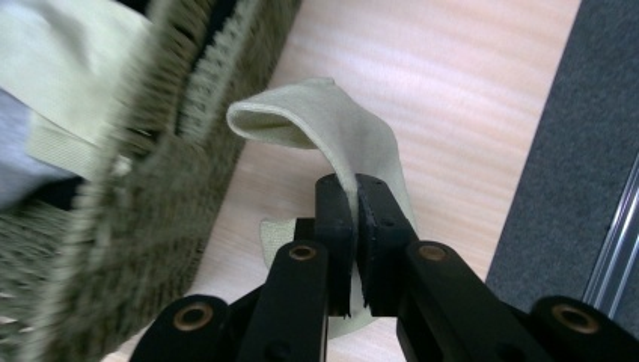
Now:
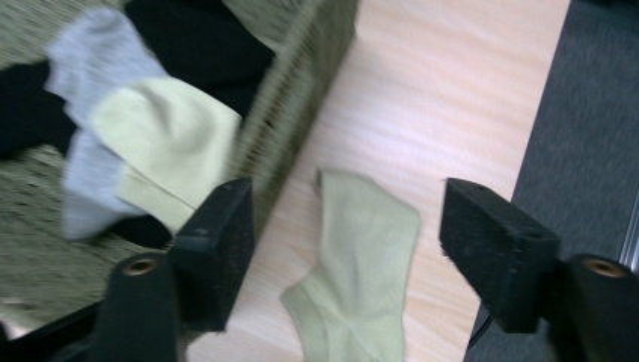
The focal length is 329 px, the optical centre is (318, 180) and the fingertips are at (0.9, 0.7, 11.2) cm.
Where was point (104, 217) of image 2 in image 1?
[18, 183]
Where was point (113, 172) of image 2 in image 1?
[20, 124]
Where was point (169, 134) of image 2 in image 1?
[86, 69]
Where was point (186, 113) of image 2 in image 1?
[106, 38]
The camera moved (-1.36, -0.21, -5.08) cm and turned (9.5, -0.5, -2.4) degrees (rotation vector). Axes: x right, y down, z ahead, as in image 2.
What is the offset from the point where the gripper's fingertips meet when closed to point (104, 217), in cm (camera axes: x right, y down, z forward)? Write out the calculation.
Match in image 1: (18, 183)
Lens distortion: small
Corrected for the turn = (18, 183) rotated by (-9.5, 0.5, 2.4) degrees = (19, 225)
Parallax in x = 19 - 104 = -85 px
Pixels from centre = 19 - 318 = -299 px
Depth = (focal length × move right - pixels from centre × move ahead) / parallax = (329 × (-1.36) - (-299) × (-5.08)) / (-85) = (-447.44 - 1518.92) / (-85) = -1966.36 / (-85) = 23.1 cm
Right of the camera ≈ -15.2 cm
Down from the camera ≈ 2.7 cm
Offset = (right, down, depth) - fingertips = (-15.2, 2.7, 23.1) - (0.9, 0.7, 11.2) = (-16.1, 2.0, 11.9) cm
Is that point where the fingertips would close? no
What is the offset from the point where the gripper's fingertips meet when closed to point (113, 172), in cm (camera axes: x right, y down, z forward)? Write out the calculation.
Match in image 1: (20, 124)
Lens distortion: small
Corrected for the turn = (20, 124) rotated by (-9.5, 0.5, 2.4) degrees = (32, 167)
Parallax in x = 32 - 113 = -81 px
Pixels from centre = 32 - 318 = -286 px
Depth = (focal length × move right - pixels from centre × move ahead) / parallax = (329 × (-1.36) - (-286) × (-5.08)) / (-81) = (-447.44 - 1452.88) / (-81) = -1900.32 / (-81) = 23.5 cm
Right of the camera ≈ -14.8 cm
Down from the camera ≈ -0.6 cm
Offset = (right, down, depth) - fingertips = (-14.8, -0.6, 23.5) - (0.9, 0.7, 11.2) = (-15.7, -1.3, 12.3) cm
Is that point where the fingertips would close? no
